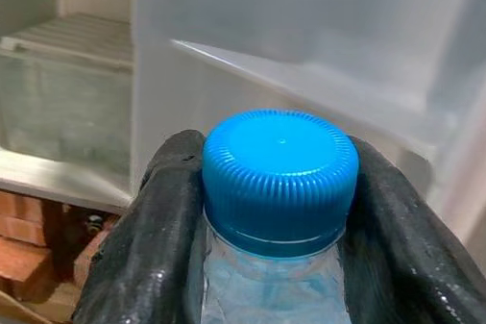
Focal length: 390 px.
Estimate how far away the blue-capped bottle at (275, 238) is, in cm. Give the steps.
True span ~ 2.4 cm
Endpoints: (209, 238), (338, 238)
Span in the image = 338 - 209 = 129 px
Depth = focal length * true span / span in the image = 390 * 2.4 / 129 = 7.3 cm
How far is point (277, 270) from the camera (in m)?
0.073
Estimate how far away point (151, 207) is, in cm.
6.4
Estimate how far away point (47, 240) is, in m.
0.844
